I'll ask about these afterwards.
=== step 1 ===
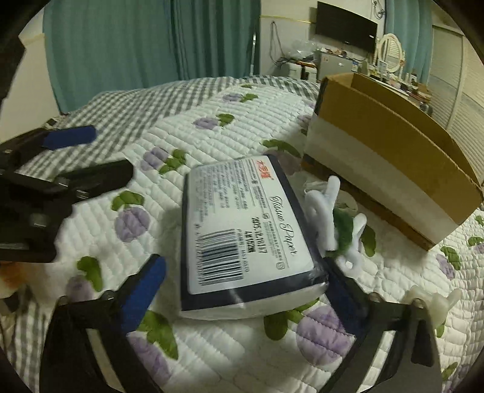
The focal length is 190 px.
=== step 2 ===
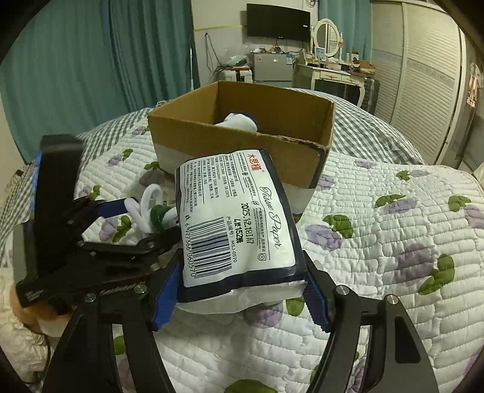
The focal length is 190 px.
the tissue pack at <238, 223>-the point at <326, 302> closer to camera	The point at <326, 302>
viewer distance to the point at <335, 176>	28 cm
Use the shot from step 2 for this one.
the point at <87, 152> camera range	36 cm
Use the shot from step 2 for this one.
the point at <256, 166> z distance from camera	13 cm
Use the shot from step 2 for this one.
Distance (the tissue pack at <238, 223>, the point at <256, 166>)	5 cm
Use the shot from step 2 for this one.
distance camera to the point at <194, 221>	10 cm
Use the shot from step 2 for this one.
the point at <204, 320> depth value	14 cm
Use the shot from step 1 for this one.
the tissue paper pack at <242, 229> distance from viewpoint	10 cm
